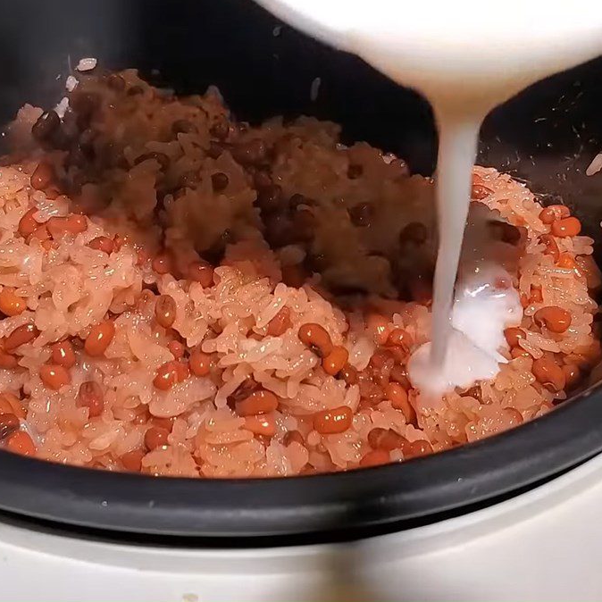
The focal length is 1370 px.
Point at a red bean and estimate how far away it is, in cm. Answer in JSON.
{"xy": [333, 421], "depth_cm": 33.5}
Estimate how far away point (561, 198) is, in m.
0.41
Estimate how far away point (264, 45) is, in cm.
40.8
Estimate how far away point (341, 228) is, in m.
0.39
